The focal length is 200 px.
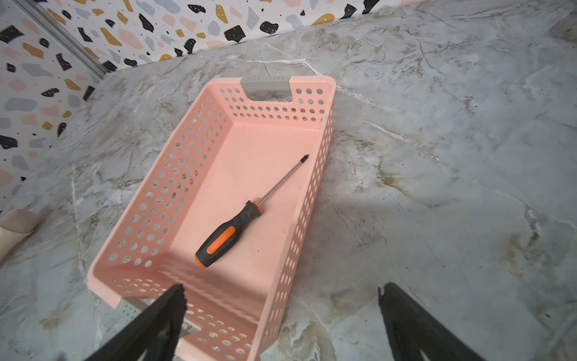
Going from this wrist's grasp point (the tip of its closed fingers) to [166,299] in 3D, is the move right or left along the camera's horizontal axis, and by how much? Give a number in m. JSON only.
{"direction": "left", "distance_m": 0.046}

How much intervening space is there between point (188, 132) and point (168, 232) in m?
0.140

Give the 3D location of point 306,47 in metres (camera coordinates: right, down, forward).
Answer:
(0.046, -0.261, 0.431)

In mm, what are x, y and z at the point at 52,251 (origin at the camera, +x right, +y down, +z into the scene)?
(-421, 124, 367)

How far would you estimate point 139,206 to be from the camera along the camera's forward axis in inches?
9.96

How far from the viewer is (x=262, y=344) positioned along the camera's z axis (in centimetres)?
16.1

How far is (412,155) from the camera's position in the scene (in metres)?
0.260

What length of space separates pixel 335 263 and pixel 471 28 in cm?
41.2

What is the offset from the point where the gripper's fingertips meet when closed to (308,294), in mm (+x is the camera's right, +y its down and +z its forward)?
(28, 69, 128)

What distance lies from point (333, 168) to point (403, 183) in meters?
0.087

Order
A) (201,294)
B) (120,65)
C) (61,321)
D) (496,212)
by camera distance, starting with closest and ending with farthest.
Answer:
(496,212) < (201,294) < (61,321) < (120,65)

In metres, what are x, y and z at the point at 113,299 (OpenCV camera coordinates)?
(-0.163, 0.108, 0.193)

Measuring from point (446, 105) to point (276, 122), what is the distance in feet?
0.798

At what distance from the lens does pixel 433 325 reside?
0.219ft

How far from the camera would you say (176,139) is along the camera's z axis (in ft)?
0.944

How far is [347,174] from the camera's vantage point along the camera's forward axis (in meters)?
0.273

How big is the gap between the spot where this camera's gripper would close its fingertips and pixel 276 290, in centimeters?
7.4

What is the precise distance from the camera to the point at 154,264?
27.9 cm

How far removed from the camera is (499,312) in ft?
0.575

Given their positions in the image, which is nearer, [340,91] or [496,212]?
[496,212]

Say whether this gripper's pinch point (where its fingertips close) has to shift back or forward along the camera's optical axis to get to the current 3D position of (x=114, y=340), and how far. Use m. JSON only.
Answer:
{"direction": "back", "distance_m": 0.032}

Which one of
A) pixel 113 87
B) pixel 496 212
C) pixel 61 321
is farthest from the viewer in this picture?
pixel 113 87

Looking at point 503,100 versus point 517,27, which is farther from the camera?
point 517,27

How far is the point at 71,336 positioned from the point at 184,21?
648 millimetres

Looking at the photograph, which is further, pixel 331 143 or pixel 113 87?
pixel 113 87

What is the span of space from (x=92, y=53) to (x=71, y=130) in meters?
0.273

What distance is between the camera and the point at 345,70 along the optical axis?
0.365 meters
